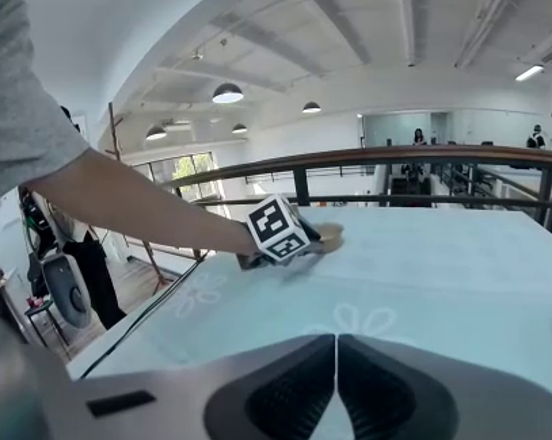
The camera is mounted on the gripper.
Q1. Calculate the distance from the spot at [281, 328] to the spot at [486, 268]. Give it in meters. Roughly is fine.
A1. approximately 0.42 m

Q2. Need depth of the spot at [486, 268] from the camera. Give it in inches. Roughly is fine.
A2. approximately 11 in

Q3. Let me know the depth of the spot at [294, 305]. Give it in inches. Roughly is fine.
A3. approximately 14 in

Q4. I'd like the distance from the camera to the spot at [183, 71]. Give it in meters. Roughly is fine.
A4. approximately 3.87 m

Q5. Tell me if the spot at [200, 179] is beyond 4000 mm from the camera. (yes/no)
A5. no

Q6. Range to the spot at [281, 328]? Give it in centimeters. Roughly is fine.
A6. approximately 31 cm

